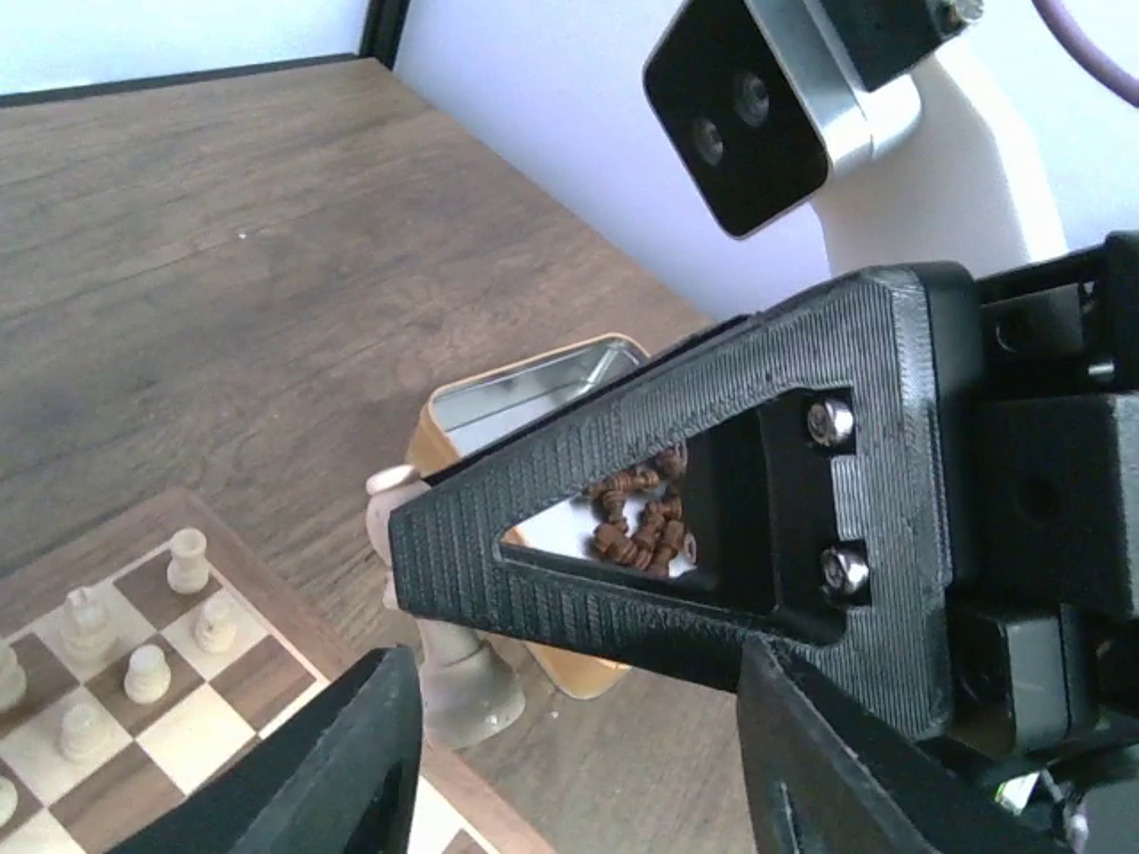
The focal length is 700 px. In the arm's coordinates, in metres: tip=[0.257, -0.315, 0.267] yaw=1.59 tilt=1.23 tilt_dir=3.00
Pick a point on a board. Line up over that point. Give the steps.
Board: at (226, 701)
Where the gripper would land: (538, 727)
Offset right in the image ~ -0.055 m
Offset up in the image ~ 0.074 m
Image right, in the arm's axes = (cos(yaw), sin(yaw)) = (cos(1.59), sin(1.59)) = (-0.019, 1.000)
Image up, in the arm's axes = (-sin(yaw), cos(yaw)) = (-1.000, -0.019)
Move = offset right * image right + offset up * image up = -0.055 * (-0.019, 1.000) + 0.074 * (-1.000, -0.019) = (-0.073, -0.056) m
Goal = tip + move = (0.257, -0.315) + (-0.073, -0.056) = (0.184, -0.371) m
Distance to move = sqrt((-0.073)**2 + (-0.056)**2) = 0.092 m
Already lined up (within 0.02 m)? 0.092 >= 0.02, so no
